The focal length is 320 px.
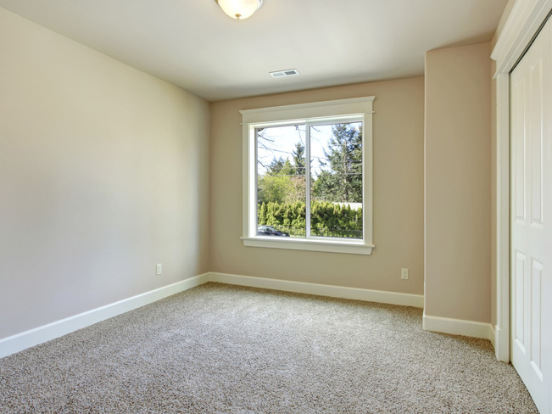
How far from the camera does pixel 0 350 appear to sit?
237 centimetres

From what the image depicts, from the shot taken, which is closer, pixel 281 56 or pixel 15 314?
pixel 15 314

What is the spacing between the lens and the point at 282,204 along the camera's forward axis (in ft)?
13.8

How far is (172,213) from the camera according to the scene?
155 inches

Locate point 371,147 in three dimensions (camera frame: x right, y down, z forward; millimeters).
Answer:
(1108, -688, 3570)

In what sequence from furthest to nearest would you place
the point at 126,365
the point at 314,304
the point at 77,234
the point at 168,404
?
the point at 314,304 → the point at 77,234 → the point at 126,365 → the point at 168,404

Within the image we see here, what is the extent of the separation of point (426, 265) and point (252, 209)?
7.73 ft

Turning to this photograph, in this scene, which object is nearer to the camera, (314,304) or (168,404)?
(168,404)

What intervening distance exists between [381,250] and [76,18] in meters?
3.51

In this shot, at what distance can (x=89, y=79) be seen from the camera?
2.95 metres

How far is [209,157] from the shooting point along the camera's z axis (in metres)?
4.50

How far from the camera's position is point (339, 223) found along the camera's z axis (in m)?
3.87

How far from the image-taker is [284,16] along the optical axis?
2.33 meters

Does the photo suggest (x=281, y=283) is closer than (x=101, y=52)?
No

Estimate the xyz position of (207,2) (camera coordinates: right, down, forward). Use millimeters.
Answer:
(-465, -1396, 2181)

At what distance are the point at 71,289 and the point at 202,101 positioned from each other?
2749 millimetres

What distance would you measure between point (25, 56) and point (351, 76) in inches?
115

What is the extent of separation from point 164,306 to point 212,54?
262 centimetres

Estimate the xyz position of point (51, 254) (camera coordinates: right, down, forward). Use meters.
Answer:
(-1.84, 0.39, 2.70)

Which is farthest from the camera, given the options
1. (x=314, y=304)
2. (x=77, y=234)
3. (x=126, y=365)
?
(x=314, y=304)

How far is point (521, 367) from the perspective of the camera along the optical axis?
6.34 feet

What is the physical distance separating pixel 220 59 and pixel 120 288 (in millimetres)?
2497

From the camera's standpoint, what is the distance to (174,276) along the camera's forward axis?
13.0 ft
